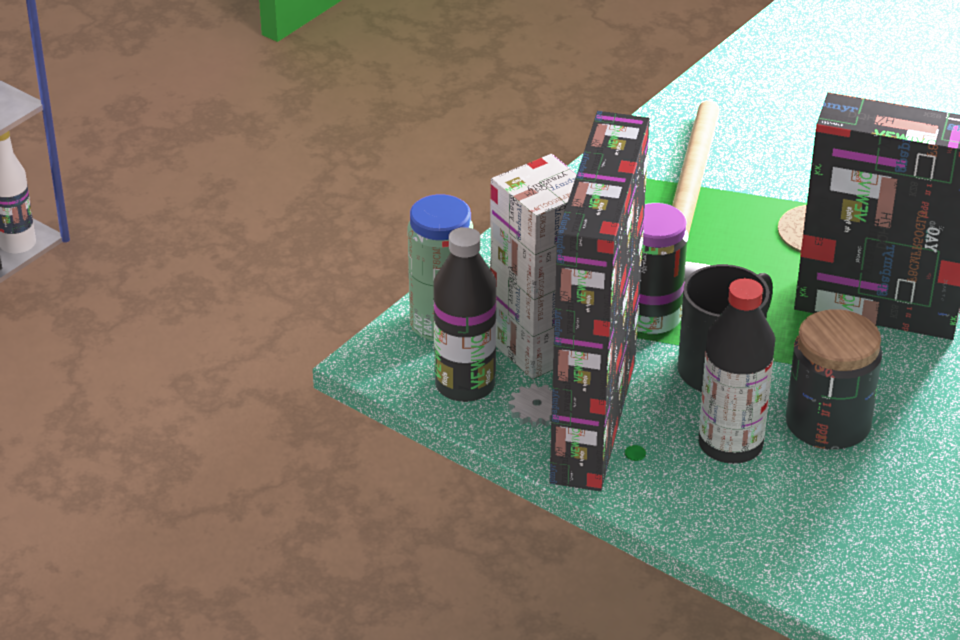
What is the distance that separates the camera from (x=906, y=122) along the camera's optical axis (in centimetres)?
216.1

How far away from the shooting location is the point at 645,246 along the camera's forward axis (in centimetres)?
220.6

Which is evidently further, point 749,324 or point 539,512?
point 539,512

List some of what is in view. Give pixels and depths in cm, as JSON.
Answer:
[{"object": "gear", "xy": [528, 402], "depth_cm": 218.4}, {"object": "box", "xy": [597, 298], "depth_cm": 195.2}]

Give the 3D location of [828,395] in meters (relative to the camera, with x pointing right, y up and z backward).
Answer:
(0.327, -0.071, -2.094)

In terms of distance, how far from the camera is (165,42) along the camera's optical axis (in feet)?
13.747

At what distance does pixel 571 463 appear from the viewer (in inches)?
82.00

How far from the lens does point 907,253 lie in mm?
2220

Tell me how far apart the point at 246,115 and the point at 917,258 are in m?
2.001

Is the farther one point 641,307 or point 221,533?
point 221,533

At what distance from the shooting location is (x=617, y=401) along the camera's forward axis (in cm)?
212.5

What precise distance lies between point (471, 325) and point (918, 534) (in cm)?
46.2

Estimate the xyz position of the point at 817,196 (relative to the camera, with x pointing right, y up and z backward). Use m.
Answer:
(0.335, 0.122, -2.210)

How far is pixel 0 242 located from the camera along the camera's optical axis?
144.69 inches

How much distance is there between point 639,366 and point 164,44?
2.162m

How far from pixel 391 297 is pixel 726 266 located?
1.454 meters

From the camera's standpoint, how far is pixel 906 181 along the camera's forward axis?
85.35 inches

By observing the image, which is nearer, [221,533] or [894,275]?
[894,275]
